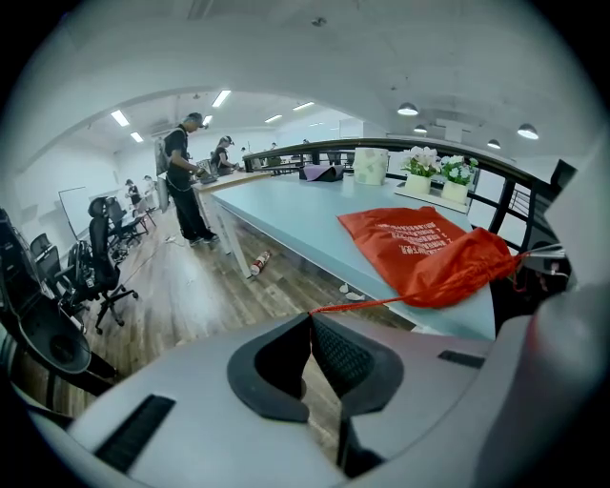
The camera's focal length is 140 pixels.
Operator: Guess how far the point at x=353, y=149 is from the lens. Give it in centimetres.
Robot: 90.7 centimetres
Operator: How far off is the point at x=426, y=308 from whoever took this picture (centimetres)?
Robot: 14.1 centimetres
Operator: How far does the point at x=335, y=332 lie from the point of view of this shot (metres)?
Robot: 0.077 metres
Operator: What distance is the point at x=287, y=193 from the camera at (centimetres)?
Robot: 57.7 centimetres
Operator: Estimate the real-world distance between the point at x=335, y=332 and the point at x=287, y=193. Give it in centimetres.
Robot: 57.0 centimetres
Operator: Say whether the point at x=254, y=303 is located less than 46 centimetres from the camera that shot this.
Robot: no
